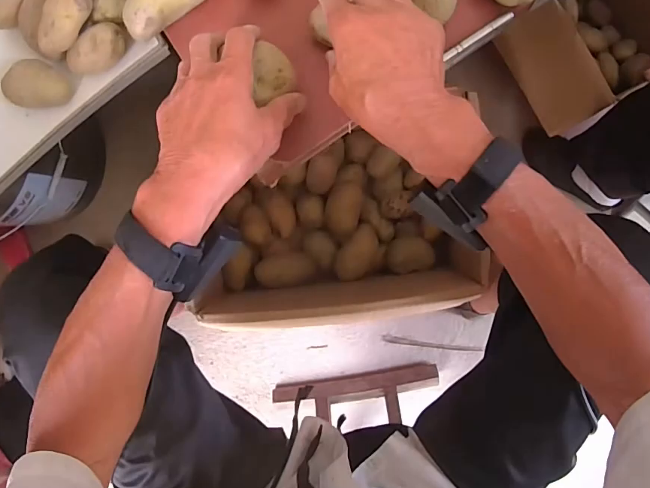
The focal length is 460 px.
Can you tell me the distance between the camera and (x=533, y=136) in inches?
30.84

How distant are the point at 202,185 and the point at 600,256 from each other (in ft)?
0.859

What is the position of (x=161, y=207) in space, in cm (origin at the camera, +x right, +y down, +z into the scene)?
(-10.7, -2.3, 28.9)

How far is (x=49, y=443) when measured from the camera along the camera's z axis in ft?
0.913

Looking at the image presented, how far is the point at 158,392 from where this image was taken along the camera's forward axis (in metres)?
0.387

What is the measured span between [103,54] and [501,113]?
0.694 metres

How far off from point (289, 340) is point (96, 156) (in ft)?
1.650

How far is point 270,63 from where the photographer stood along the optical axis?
14.19 inches

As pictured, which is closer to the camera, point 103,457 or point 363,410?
point 103,457

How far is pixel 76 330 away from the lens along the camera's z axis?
289 mm

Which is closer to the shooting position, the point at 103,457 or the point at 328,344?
the point at 103,457

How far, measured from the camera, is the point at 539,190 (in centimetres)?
27.1

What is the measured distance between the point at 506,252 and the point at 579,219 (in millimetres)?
54

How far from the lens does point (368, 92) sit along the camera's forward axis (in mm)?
292

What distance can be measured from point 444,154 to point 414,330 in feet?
1.959

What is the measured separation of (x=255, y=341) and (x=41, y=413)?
577 mm

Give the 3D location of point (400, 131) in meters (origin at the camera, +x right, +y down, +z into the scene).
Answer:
(0.049, -0.072, 0.290)

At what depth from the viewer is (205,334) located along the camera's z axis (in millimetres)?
846

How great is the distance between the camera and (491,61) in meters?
0.778

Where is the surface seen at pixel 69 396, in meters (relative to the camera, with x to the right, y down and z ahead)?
(-0.176, 0.114, 0.278)
